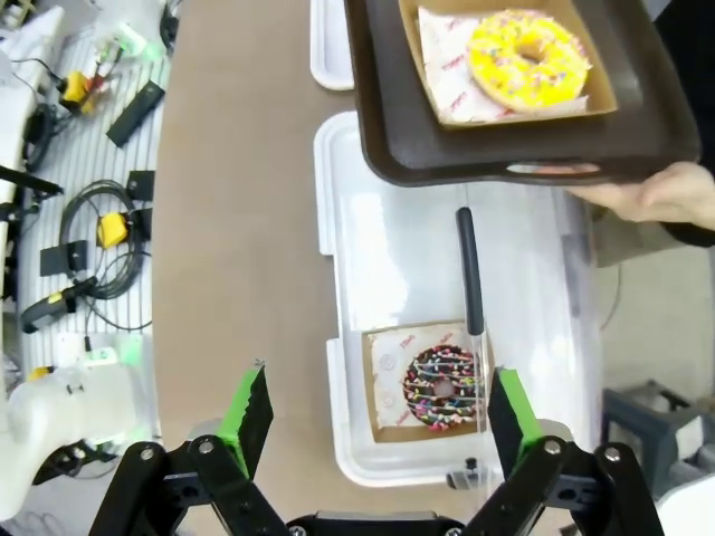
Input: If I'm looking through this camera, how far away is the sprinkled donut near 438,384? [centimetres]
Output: About 42.7 centimetres from the camera.
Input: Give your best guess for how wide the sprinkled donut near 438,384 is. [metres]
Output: 0.078 metres, roughly.
